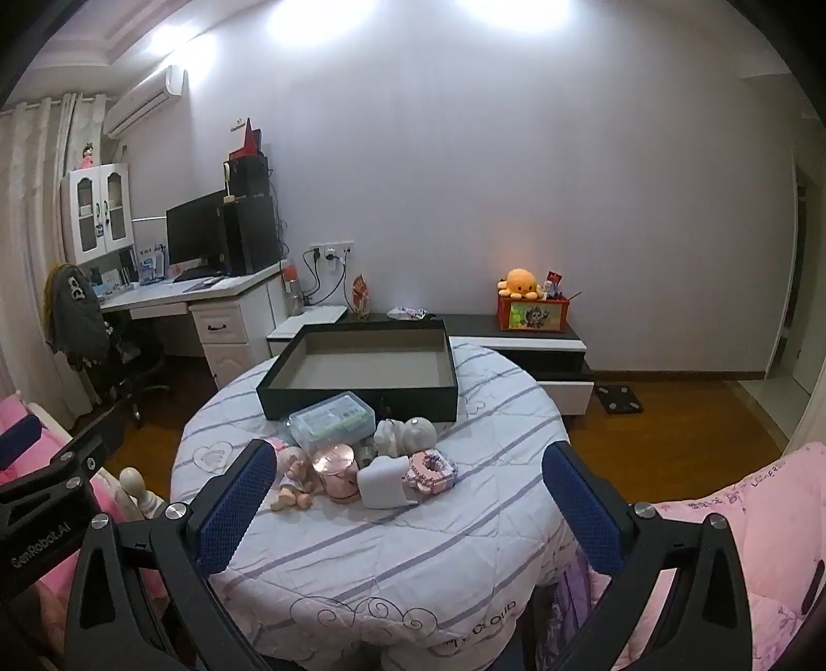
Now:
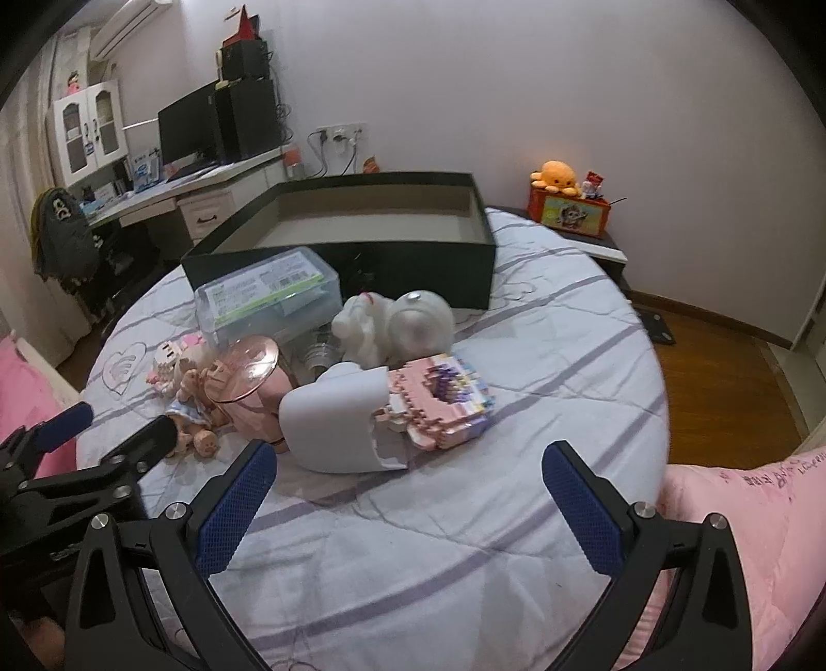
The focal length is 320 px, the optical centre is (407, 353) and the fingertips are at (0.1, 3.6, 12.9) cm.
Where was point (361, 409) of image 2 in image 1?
[397, 476]
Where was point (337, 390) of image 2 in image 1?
[384, 468]
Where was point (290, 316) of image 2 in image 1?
[351, 433]
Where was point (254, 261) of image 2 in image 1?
[321, 399]
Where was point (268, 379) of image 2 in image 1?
[351, 465]
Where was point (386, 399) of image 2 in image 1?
[407, 471]
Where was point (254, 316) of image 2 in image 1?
[332, 433]
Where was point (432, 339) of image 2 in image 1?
[425, 442]
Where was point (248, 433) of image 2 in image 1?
[333, 493]
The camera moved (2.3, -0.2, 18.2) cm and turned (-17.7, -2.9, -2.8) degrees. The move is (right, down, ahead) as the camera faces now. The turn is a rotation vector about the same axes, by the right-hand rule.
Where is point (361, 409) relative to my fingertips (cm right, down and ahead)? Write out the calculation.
In image 1: (397, 476)
Lens distortion: small
Corrected for the turn = (397, 476) rotated by (17.7, 2.9, 2.8) degrees = (410, 371)
Disparity in x = 410 - 361 = 49 px
Pixels from centre = 410 - 407 = 3 px
Depth = (focal length · move right - pixels from centre · move ahead) / disparity = (320 · 2.3 - 3 · 18.2) / 49 = (736 - 54.6) / 49 = 681.4 / 49 = 13.9 cm
Right of the camera = (x - centre x) · depth / focal length = (361 - 407) · 13.9 / 320 = -2.0 cm
Down from the camera = (y - centre y) · depth / focal length = (409 - 353) · 13.9 / 320 = 2.4 cm
From the fingertips = (right, down, depth) - fingertips = (-2.0, 2.4, 13.9) - (0.1, 3.6, 12.9) = (-2.1, -1.2, 1.0) cm
Between the fingers? maybe
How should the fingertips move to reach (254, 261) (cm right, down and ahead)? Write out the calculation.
In image 1: (321, 399)
Lens distortion: too large to triangulate
Depth ≈ 23.2 cm
Right of the camera ≈ -12.5 cm
Down from the camera ≈ -7.6 cm
From the fingertips = (right, down, depth) - fingertips = (-12.5, -7.6, 23.2) - (0.1, 3.6, 12.9) = (-12.6, -11.2, 10.3) cm
Between the fingers? no
